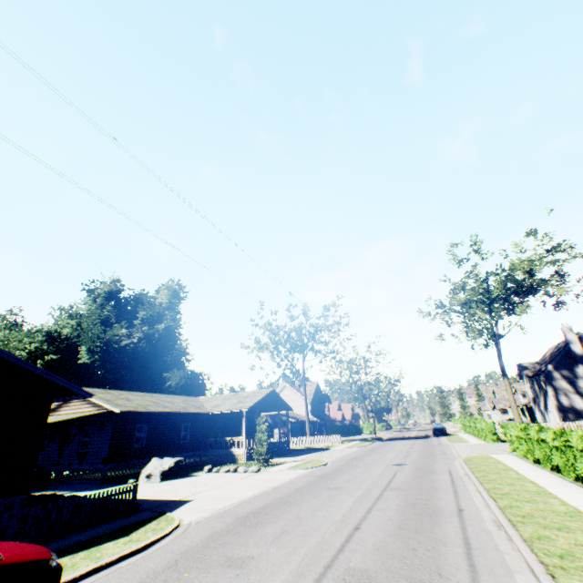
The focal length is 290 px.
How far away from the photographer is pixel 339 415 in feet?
233

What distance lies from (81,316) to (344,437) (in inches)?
2049

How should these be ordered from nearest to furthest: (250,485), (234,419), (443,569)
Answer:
1. (443,569)
2. (250,485)
3. (234,419)

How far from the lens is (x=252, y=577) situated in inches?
229

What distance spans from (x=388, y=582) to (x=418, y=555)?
1.45m

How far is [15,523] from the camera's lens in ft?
26.3

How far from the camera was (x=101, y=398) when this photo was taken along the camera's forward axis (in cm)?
2250

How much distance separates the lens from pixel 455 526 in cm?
782

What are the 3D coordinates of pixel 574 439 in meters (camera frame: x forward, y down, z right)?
(10.27, 5.22, 9.97)

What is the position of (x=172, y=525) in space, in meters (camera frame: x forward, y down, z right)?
(9.20, 7.37, -3.75)

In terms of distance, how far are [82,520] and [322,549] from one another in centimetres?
807

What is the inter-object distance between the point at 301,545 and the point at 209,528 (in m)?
3.37

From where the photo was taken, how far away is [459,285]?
3166cm

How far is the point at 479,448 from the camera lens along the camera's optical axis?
2373 cm

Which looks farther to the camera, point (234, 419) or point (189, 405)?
point (234, 419)

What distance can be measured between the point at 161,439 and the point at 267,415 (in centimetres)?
2761

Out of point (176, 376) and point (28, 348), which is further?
point (176, 376)

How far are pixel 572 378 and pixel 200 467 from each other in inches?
1737

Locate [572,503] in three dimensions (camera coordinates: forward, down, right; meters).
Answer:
(8.65, 6.28, 8.34)

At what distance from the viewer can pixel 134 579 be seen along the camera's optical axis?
610cm

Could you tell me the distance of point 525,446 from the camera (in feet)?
53.5

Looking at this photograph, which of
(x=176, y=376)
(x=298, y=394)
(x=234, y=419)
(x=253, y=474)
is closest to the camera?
(x=253, y=474)

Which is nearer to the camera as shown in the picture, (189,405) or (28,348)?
(189,405)
